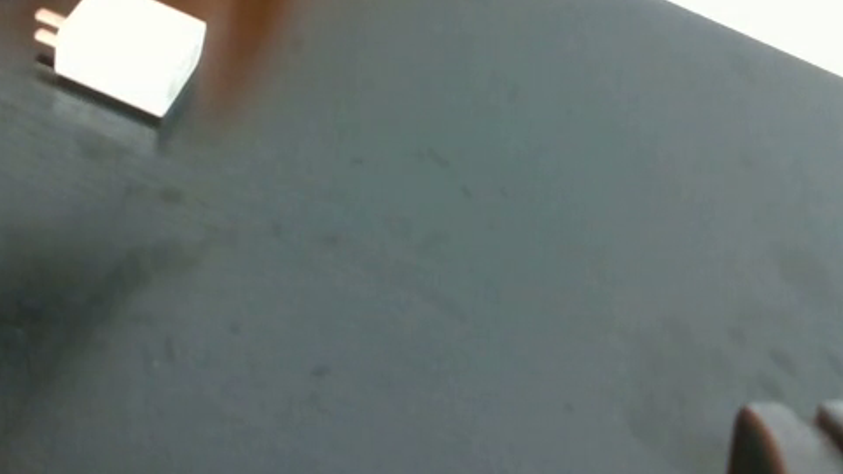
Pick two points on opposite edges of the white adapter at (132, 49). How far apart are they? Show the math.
Actual span ≈ 7.3 cm
Edge pixels: (42, 10), (189, 74)
Span in pixels = √((189 - 42)² + (74 - 10)²) = 160 px
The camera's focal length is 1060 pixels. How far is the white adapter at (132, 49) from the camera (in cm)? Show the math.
Depth = focal length · actual span / span in pixels = 1060 · 7.3 / 160 = 48.4 cm
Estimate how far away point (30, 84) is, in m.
0.492
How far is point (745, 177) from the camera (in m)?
0.607
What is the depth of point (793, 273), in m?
0.568
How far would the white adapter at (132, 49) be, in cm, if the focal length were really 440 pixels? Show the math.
Depth = focal length · actual span / span in pixels = 440 · 7.3 / 160 = 20.1 cm
